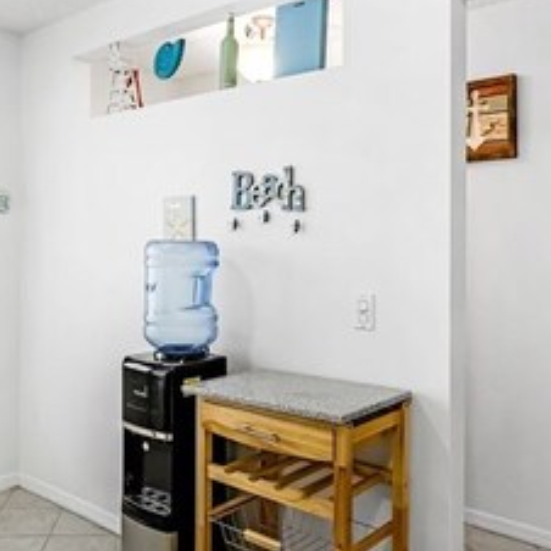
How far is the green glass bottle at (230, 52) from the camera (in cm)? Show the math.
Edges: (230, 16), (228, 88)
Real size ≈ 30.7 cm
Apparent size = √((230 − 228)² + (88 − 16)²) = 72 px
Focal length ≈ 640 px
Distance = focal length × real size ÷ apparent size = 640 × 30.7 ÷ 72 = 272.9 cm
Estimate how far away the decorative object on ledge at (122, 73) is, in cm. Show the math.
Edges: (118, 42), (118, 112)
Real size ≈ 35.0 cm
Apparent size = 112 − 42 = 70 px
Distance = focal length × real size ÷ apparent size = 640 × 35.0 ÷ 70 = 320.0 cm
